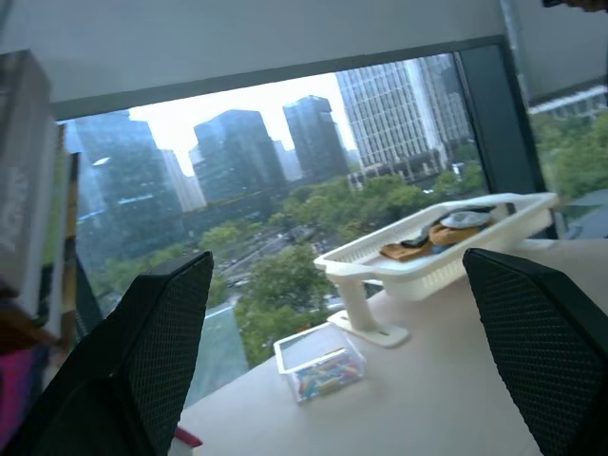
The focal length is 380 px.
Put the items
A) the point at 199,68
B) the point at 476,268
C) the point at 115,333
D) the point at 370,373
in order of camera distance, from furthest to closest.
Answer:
the point at 199,68 → the point at 370,373 → the point at 476,268 → the point at 115,333

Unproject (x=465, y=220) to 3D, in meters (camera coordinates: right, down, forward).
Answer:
(0.254, -0.013, 0.590)

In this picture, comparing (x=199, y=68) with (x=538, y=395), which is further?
(x=199, y=68)

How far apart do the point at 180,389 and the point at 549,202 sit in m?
0.63

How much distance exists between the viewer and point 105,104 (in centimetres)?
74.4

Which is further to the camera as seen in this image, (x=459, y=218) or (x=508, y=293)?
(x=459, y=218)

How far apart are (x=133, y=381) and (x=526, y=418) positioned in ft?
0.25

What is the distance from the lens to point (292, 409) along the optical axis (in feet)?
1.44

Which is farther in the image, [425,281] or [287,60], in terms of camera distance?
[287,60]

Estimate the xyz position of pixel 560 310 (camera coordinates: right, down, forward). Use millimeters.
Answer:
(47, 15, 68)

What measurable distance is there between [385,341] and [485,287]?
0.44m

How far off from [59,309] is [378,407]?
1.019 feet

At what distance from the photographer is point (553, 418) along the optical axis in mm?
68

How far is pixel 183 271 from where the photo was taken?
0.08 metres

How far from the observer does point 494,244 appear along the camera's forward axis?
20.05 inches

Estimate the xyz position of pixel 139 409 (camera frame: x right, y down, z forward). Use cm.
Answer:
(-2.7, 2.9, 6.0)

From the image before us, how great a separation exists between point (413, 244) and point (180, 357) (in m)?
0.60

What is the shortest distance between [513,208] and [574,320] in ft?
2.02

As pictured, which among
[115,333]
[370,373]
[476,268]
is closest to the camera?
[115,333]

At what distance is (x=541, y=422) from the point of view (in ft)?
0.23

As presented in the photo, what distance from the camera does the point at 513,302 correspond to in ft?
0.27

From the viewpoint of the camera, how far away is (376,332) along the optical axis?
1.760 feet

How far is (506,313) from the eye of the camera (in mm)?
85
